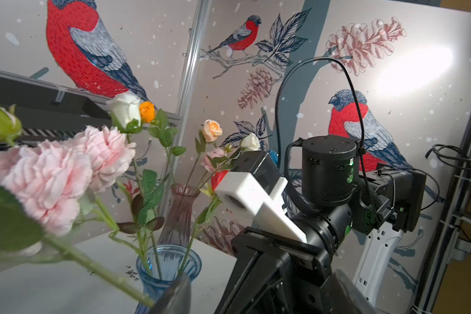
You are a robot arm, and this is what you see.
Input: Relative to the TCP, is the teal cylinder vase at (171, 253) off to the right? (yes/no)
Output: no
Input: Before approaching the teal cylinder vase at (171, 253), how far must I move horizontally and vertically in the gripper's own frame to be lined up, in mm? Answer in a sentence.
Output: Aligning the claw with the teal cylinder vase at (171, 253) in the end effector's frame takes 153 mm to the left and 240 mm down.
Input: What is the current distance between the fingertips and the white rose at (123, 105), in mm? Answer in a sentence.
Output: From the end effector fingertips to the white rose at (123, 105) it is 353 mm.
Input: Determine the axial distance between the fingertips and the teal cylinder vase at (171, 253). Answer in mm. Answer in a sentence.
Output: Only counting the approach direction, the teal cylinder vase at (171, 253) is forward of the fingertip plane by 220 mm.
